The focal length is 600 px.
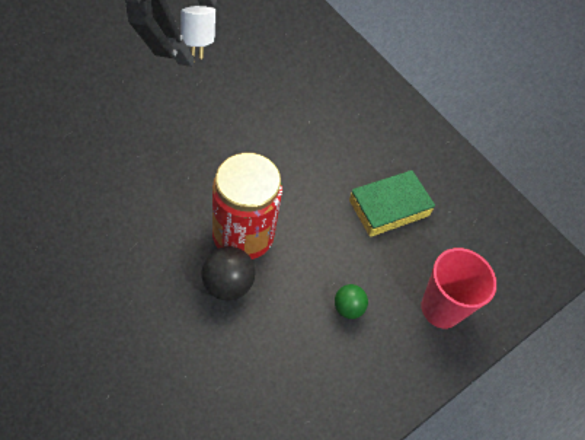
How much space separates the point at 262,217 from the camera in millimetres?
723

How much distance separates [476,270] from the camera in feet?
2.481

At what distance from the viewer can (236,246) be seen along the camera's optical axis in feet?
2.546

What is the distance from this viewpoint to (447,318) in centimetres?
75.5

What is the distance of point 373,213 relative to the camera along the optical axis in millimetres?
838

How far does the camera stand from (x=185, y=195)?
2.801 feet

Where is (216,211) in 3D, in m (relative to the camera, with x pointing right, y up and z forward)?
(-0.093, 0.012, 0.741)

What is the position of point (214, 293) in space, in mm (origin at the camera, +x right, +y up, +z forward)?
(-93, -86, 744)

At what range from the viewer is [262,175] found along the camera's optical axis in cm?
72.0

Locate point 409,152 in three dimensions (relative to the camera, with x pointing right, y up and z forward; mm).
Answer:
(187, 109, 939)

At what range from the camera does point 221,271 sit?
73.1 cm

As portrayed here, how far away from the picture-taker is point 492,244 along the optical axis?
86.7 cm
